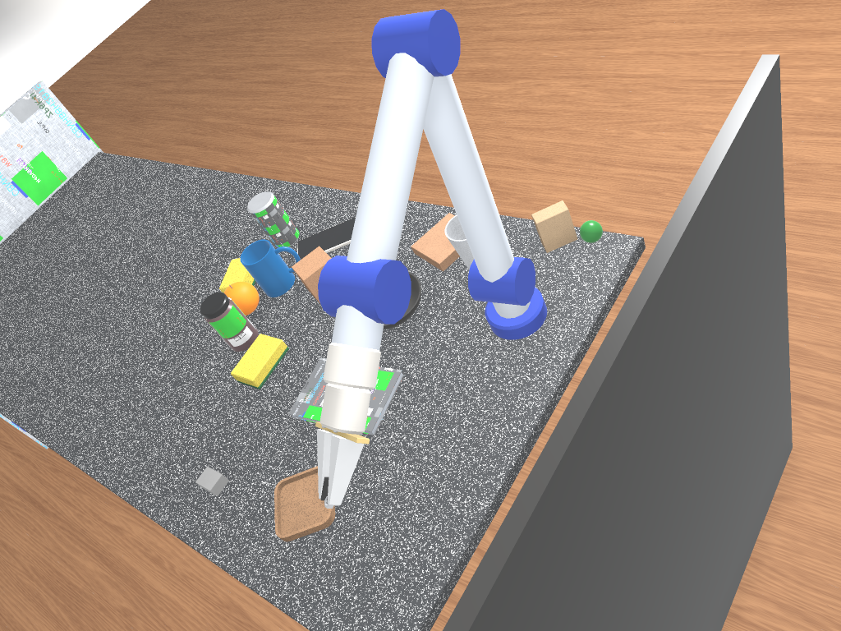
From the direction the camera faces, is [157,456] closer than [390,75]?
No

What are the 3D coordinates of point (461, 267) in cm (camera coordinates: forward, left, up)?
(138.6, -7.9, 9.1)

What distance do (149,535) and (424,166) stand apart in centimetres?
155.4

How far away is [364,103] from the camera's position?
3.192m

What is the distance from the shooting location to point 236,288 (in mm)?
1499

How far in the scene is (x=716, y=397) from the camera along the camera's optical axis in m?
0.999

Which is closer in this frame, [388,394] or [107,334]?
[388,394]

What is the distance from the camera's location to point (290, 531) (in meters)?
1.143

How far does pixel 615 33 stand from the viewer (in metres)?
2.801

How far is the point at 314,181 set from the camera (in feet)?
9.621

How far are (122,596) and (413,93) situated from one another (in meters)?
1.682

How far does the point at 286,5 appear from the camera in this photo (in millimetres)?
4298

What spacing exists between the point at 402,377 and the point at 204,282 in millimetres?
652

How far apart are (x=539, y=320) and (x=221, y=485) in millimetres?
610

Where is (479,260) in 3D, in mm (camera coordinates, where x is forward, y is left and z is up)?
(1127, -91, 86)

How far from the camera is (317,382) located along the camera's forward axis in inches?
51.83
